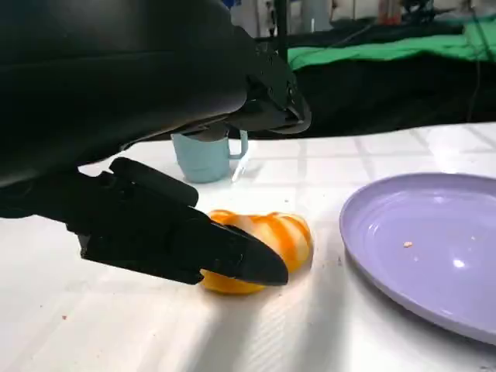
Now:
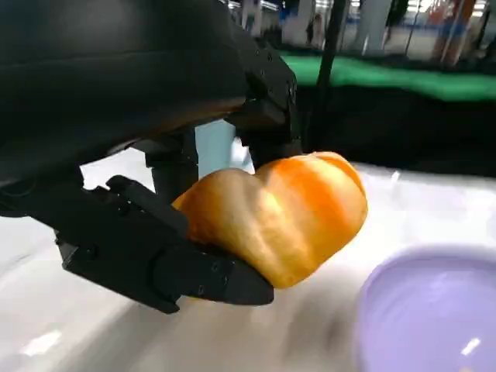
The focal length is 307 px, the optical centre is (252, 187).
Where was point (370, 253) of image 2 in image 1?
[351, 190]
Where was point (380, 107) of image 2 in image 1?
[338, 75]
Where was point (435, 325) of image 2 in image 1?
[398, 219]
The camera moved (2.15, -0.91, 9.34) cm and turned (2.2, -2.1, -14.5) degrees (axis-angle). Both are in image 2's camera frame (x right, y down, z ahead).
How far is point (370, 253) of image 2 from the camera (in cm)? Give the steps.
Match in image 1: (351, 190)
Lens distortion: small
Corrected for the turn = (351, 190) rotated by (-2.2, 2.1, 14.5) degrees = (358, 228)
Parallax in y = 228 - 253 = -25 px
Pixels from centre = 228 - 187 = 41 px
Depth = (focal length * move down - pixels from centre * move ahead) / parallax = (307 * (-0.91) - 41 * 9.34) / (-25) = (-279.37 - 382.94) / (-25) = -662.31 / (-25) = 26.5 cm
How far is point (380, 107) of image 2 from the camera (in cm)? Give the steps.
Match in image 1: (338, 75)
Lens distortion: small
Corrected for the turn = (338, 75) rotated by (-2.2, 2.1, 14.5) degrees = (373, 113)
Parallax in x = 373 - 380 = -7 px, too small to triangulate
Depth ~ 63.1 cm
